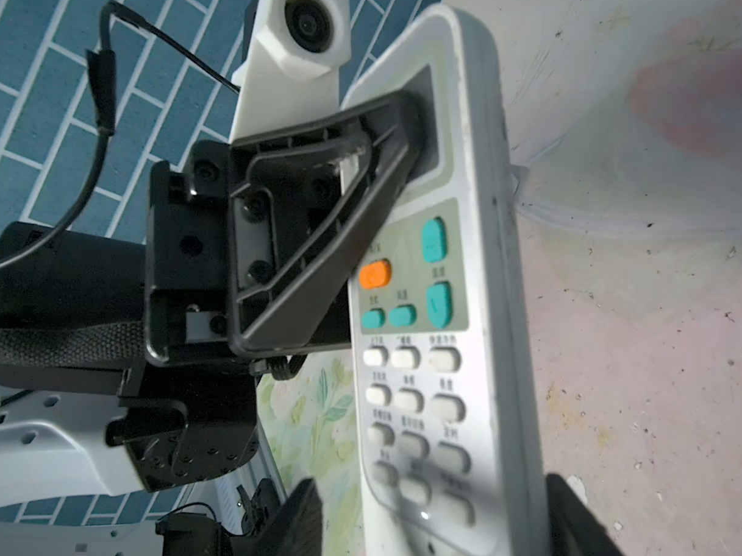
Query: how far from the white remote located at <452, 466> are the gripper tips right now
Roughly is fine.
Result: 0.02 m
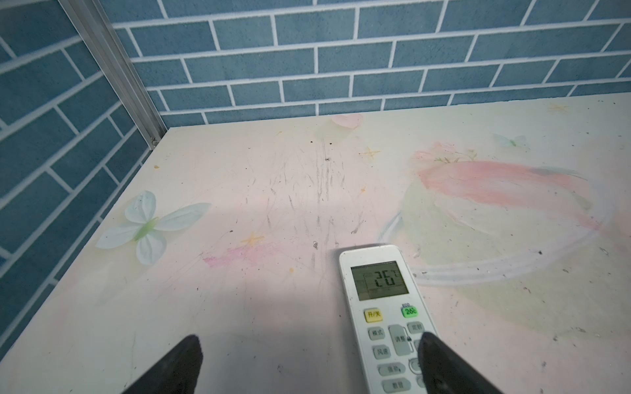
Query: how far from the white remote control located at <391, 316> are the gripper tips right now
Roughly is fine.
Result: 0.09 m
